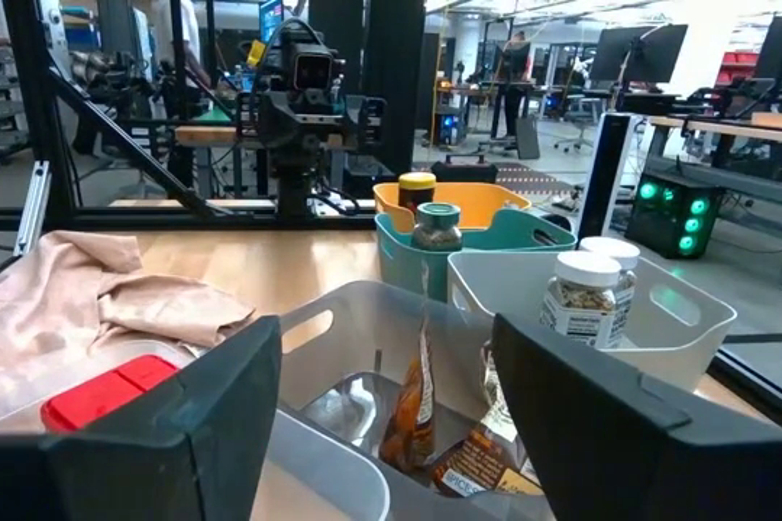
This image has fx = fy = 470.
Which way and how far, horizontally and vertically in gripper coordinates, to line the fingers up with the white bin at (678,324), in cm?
27.7 to the right / 13.4 down
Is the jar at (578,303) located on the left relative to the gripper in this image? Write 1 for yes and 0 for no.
0
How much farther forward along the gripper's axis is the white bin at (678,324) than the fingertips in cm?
25.1
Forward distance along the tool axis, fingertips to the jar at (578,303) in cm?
22.1
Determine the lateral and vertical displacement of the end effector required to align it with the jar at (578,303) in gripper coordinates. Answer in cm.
17.1 to the right / 9.9 down
